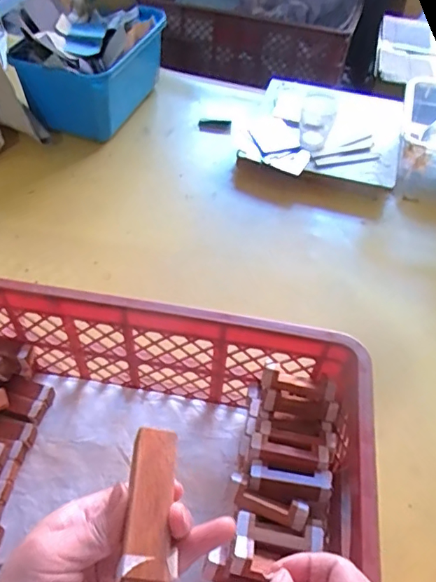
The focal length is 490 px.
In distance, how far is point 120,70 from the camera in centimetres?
91.9

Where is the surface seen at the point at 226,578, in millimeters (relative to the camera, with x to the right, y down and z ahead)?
(7, 252, 427)

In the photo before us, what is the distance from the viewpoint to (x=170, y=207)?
872 mm

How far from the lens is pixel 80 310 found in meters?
0.532

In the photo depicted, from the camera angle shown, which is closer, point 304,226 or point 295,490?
point 295,490

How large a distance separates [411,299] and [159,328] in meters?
0.446

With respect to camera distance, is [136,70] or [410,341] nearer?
[410,341]

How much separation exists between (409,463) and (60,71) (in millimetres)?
832

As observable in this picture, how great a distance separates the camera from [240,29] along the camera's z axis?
4.732 feet

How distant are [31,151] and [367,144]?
0.645m

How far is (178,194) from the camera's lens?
0.898 metres

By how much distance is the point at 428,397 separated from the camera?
673 mm

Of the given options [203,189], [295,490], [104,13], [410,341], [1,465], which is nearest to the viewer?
[295,490]

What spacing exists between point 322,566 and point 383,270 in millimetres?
611

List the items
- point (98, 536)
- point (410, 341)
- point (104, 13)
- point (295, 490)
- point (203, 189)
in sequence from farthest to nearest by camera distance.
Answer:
point (104, 13), point (203, 189), point (410, 341), point (295, 490), point (98, 536)

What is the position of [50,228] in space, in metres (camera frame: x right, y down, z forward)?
(-0.287, -0.106, 0.835)

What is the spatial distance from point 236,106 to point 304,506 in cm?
85.2

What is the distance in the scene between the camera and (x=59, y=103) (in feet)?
3.154

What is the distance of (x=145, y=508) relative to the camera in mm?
245

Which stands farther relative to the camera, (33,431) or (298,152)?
(298,152)

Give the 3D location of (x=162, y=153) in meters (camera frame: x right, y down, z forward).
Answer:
(-0.111, -0.271, 0.977)

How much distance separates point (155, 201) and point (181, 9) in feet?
2.838

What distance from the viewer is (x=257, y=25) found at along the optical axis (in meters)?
1.437
